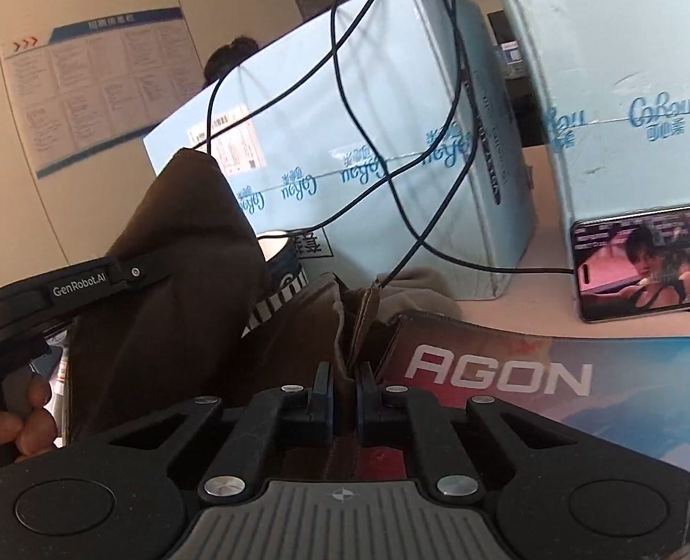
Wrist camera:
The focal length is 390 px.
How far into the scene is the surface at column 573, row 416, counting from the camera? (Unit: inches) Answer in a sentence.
From where the picture was taken, the surface at column 573, row 416 is about 7.2 in away.
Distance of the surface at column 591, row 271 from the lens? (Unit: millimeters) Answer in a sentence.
The surface at column 591, row 271 appears at a camera distance of 239 mm.
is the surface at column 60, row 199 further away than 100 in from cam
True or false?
false
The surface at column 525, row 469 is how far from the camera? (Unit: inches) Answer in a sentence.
From where the picture was taken, the surface at column 525, row 469 is about 2.3 in away.
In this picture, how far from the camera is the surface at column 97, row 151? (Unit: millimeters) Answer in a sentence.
The surface at column 97, row 151 sits 1577 mm from the camera.
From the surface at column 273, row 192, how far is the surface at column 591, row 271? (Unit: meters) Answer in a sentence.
The vector from the surface at column 273, row 192 to the surface at column 591, row 271 has a length of 0.316 m.
